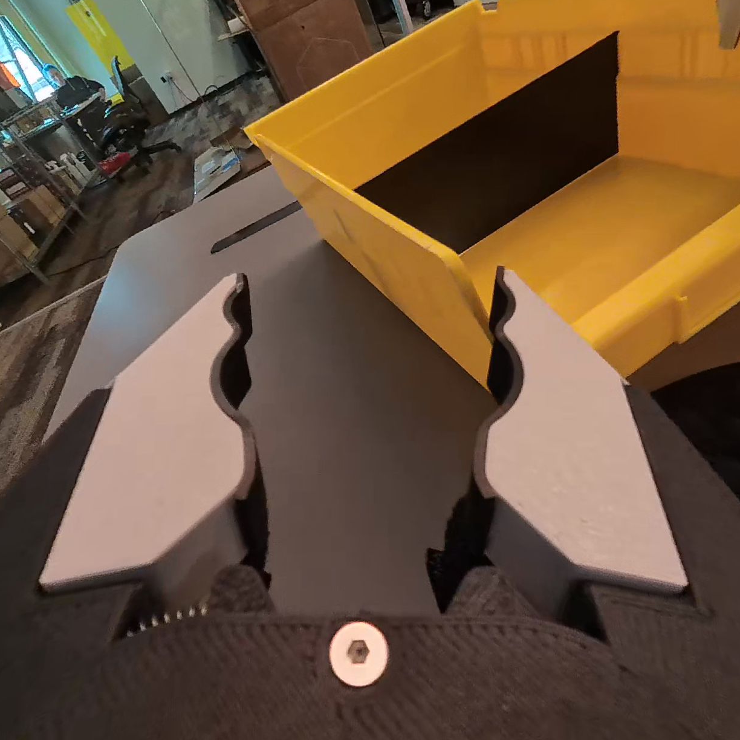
The grey table @ (183, 262) sits 485 millimeters from the camera.
In the depth comparison of the surface at (300, 362) and the surface at (429, 288), the closer one is the surface at (429, 288).
Of the surface at (55, 561) and the surface at (312, 80), the camera is farther from the surface at (312, 80).
The camera is separated from the surface at (717, 231) by 166 millimeters.
The camera is separated from the surface at (46, 557) by 67 millimeters.
The surface at (562, 425) appears at a camera distance of 83 millimeters.
Between the surface at (55, 561) and the grey table @ (183, 262), the distance is 465 millimeters.
